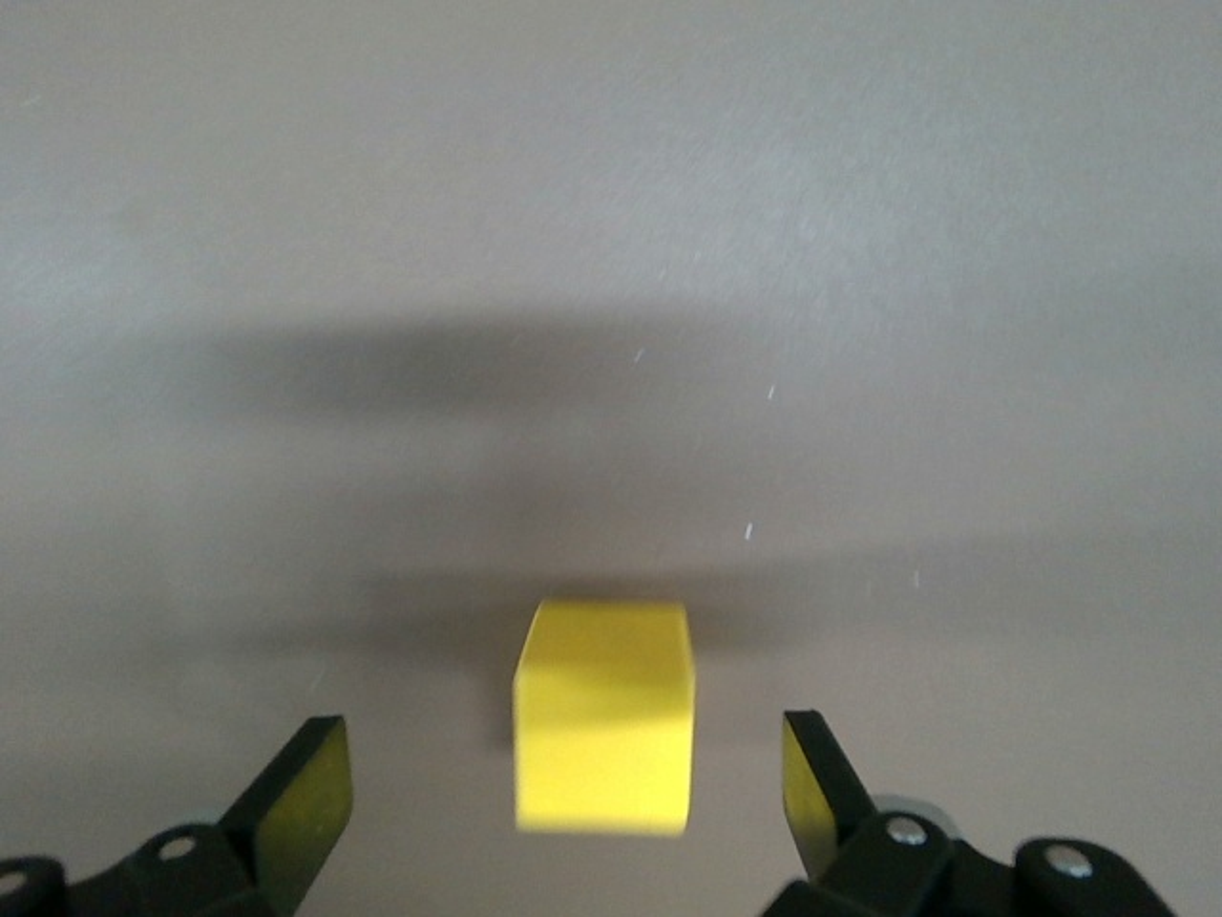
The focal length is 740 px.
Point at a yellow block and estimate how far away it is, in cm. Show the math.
Location: (604, 742)
Opposite edges: (511, 714), (693, 719)
Span in the image = √((693 − 511)² + (719 − 714)²) = 182 px
Real span ≈ 5.1 cm
Distance from the camera = focal length × real span / span in the image = 740 × 5.1 / 182 = 20.7 cm
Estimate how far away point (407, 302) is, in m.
0.23
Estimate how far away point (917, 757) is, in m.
0.26
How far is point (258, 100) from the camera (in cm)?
22.0
